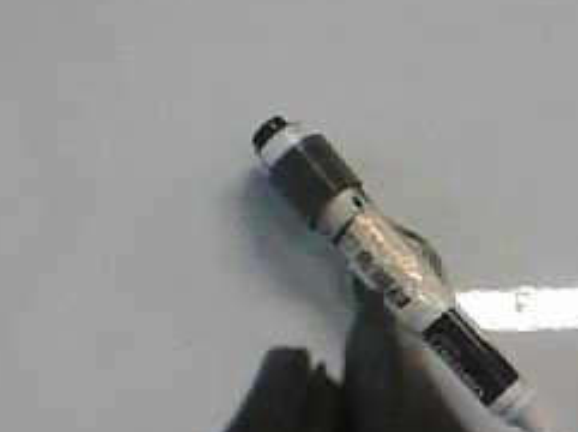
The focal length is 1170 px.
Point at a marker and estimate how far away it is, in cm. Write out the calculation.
Position in the image: (315, 181)
Edges: (261, 126), (553, 425)
Apparent size = √((553 - 261)² + (425 - 126)²) = 418 px
Physical size ≈ 12.4 cm
Distance = focal length × physical size / apparent size = 1170 × 12.4 / 418 = 34.7 cm
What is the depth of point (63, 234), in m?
0.375
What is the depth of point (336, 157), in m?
0.362
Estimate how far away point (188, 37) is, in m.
0.388
